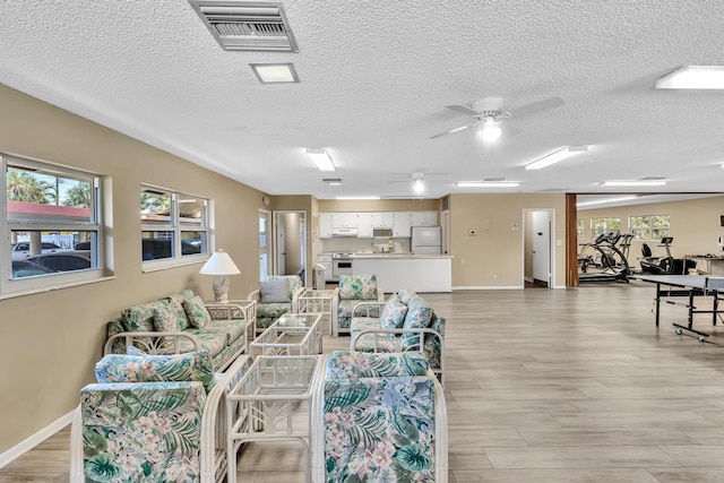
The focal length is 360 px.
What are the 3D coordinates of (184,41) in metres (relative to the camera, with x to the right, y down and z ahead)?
(-0.88, -0.99, 1.77)

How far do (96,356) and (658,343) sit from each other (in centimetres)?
617

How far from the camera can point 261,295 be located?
5348 mm

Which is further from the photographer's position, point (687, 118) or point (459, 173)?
point (459, 173)

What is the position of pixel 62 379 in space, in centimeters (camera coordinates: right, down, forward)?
(-220, 102, 263)

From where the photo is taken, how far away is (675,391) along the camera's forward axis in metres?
3.18

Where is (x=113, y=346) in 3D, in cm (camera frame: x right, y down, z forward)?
(-211, 89, 304)

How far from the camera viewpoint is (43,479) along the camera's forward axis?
2.07 m

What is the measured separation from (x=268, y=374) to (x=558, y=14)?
3168mm

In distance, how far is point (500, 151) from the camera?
169 inches

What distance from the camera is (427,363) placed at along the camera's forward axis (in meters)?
1.88

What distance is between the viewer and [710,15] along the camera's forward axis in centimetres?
158

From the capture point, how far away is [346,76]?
86.0 inches

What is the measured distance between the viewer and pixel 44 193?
2680 mm

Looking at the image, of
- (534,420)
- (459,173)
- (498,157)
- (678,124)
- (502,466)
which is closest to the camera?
(502,466)

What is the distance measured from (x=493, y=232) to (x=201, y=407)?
8.38m

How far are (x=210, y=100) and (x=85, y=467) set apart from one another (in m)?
2.25

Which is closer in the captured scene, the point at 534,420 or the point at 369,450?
the point at 369,450

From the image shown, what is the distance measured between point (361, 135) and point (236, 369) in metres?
2.37

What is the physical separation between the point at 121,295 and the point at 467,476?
10.4 feet

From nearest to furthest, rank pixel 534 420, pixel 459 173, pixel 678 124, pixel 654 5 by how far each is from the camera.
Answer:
1. pixel 654 5
2. pixel 534 420
3. pixel 678 124
4. pixel 459 173

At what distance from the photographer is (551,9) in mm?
1550

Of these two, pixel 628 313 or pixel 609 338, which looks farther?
pixel 628 313
